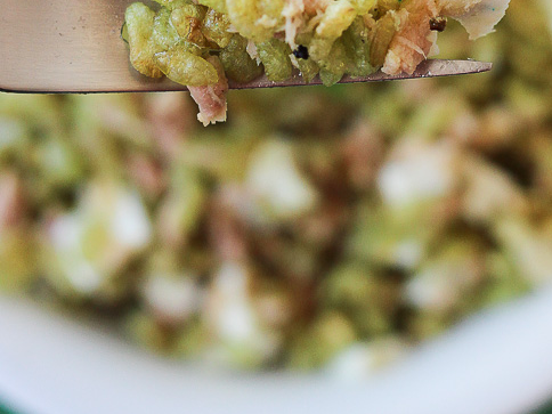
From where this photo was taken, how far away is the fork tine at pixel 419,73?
~7 in
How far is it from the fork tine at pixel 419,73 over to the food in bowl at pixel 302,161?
~3 in
